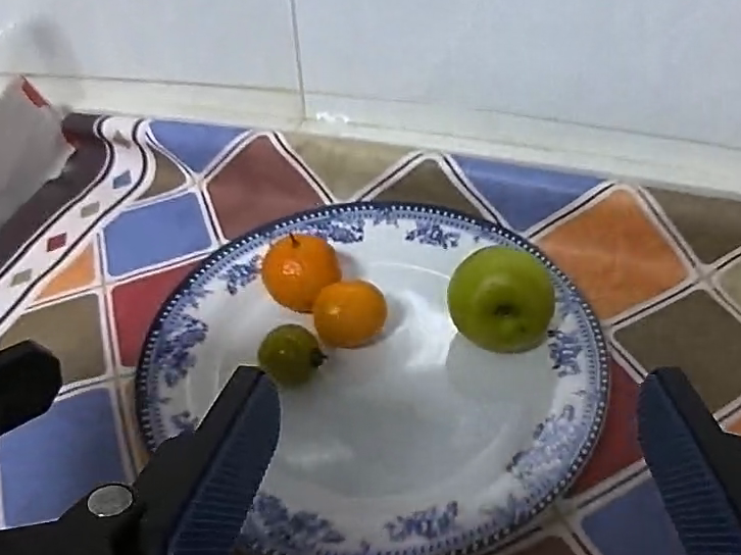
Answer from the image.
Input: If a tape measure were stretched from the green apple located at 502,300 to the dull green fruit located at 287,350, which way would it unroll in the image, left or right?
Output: left
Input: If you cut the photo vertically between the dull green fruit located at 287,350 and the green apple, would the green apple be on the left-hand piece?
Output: no
